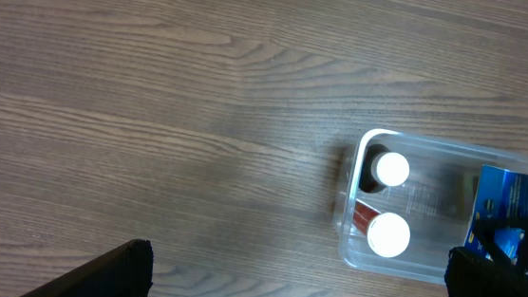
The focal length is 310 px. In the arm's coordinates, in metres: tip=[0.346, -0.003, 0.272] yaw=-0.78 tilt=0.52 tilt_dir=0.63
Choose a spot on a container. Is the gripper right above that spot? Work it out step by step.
Container: pixel (431, 200)
Spot straight below the gripper: (275, 190)
Offset right in the picture: about 0.198 m
Offset up in the picture: about -0.012 m
Picture right, in the arm's axes = (cos(yaw), sin(yaw)) = (cos(-0.78), sin(-0.78)) = (0.711, -0.703)
Picture up, in the arm's axes = (-sin(yaw), cos(yaw)) = (0.703, 0.711)
Move = offset right * picture right + offset up * picture up = 0.198 * (0.711, -0.703) + (-0.012) * (0.703, 0.711) = (0.132, -0.148) m
New position = tip + move = (0.346, -0.003) + (0.132, -0.148) = (0.478, -0.151) m
Distance to move = sqrt(0.132^2 + (-0.148)^2) = 0.198 m
Lined up (within 0.02 m)? 0.198 >= 0.02, so no
